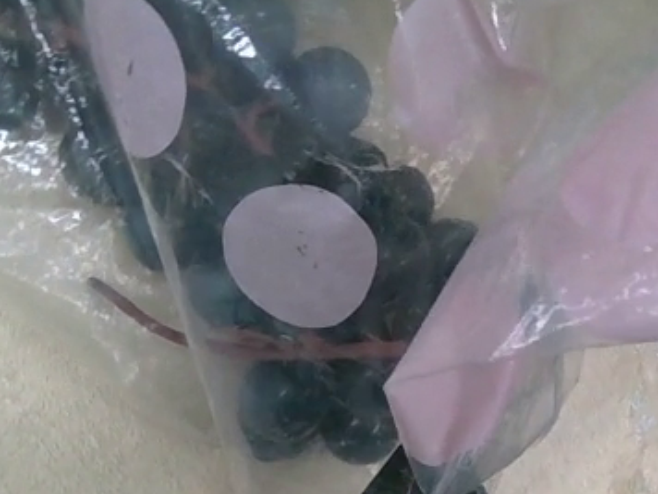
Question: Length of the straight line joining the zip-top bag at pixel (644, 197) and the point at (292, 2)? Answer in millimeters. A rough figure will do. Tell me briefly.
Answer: Looks like 96 mm.

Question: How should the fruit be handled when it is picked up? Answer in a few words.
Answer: Gently, without squeezing.

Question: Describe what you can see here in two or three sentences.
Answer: A bunch of dark grapes on reddish-brown stems sits inside a clear plastic bag with pale pink patches, some of them oval. The bag rests on a pale, rough-looking beige surface. A small black shape pokes in at the bottom edge.

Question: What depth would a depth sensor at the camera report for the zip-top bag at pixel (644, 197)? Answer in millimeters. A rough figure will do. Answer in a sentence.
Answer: That's 123 mm.

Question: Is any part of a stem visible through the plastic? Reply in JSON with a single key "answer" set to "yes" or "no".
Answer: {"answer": "yes"}

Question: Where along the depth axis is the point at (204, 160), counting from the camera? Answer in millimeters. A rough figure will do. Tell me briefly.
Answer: Depth: 166 mm.

